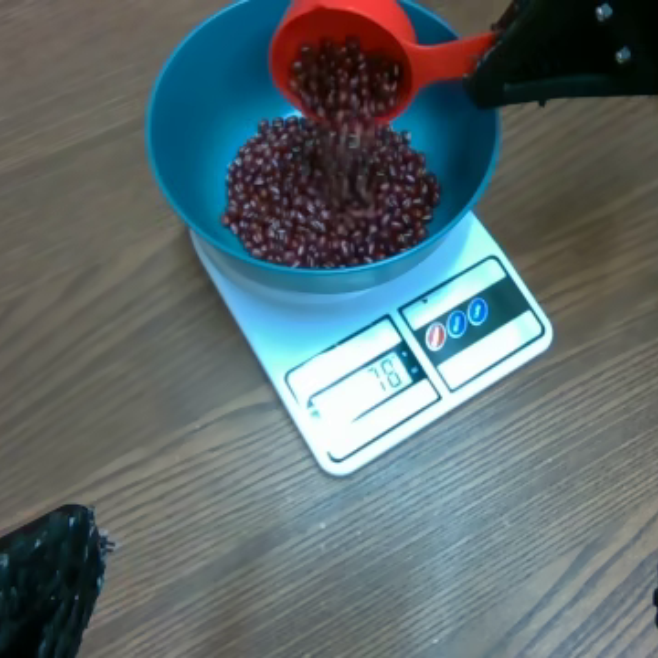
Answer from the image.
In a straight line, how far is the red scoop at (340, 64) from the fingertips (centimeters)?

21.8

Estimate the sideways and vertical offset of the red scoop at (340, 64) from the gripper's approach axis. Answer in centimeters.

left 2.2, then up 6.3

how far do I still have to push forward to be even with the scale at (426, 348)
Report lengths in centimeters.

22.3

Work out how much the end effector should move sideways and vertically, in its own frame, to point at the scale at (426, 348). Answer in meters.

right 0.020, then down 0.083

